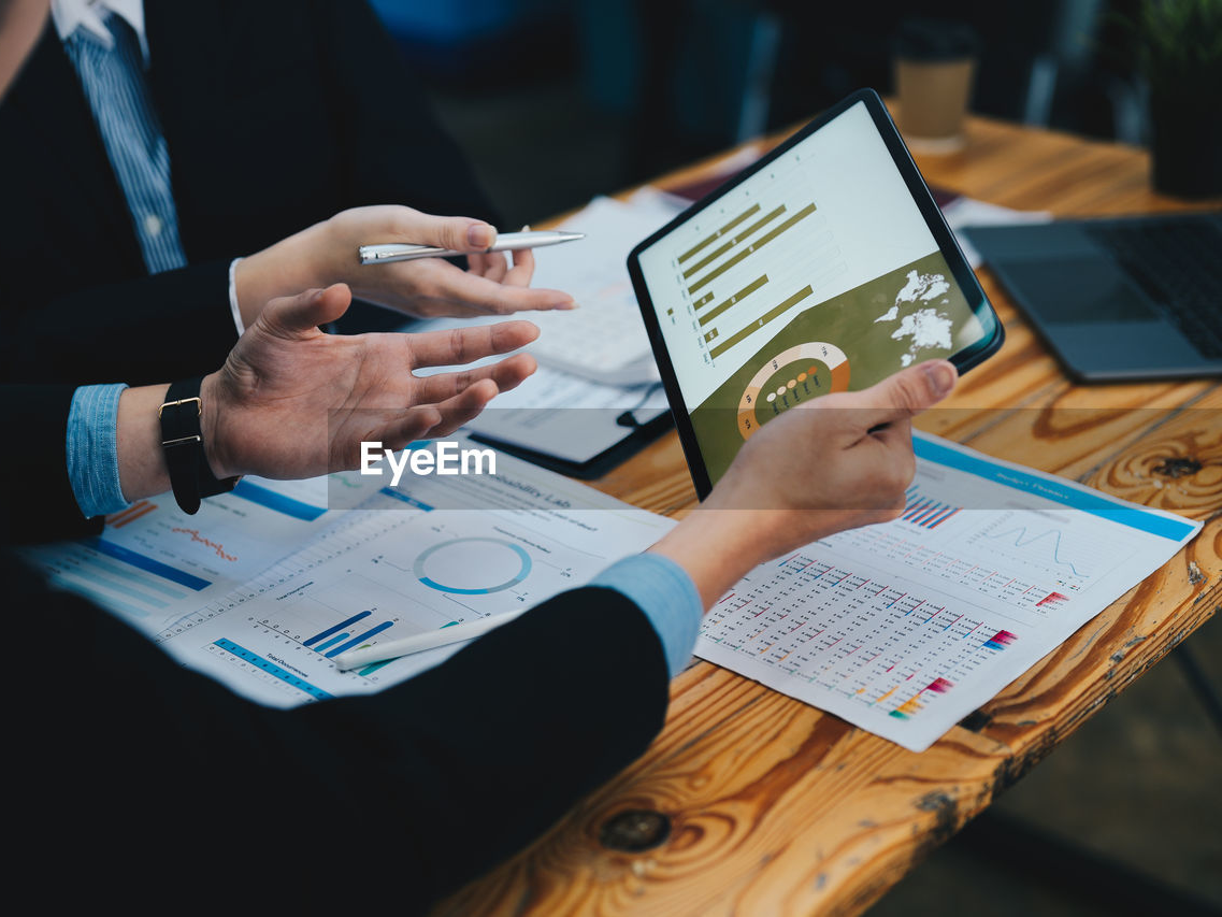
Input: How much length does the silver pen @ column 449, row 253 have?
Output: 5.4in.
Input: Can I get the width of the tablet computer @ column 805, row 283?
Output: 6.7in.
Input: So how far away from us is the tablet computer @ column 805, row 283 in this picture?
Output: 31.9in.
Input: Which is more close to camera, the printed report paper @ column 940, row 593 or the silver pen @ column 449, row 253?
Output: The printed report paper.
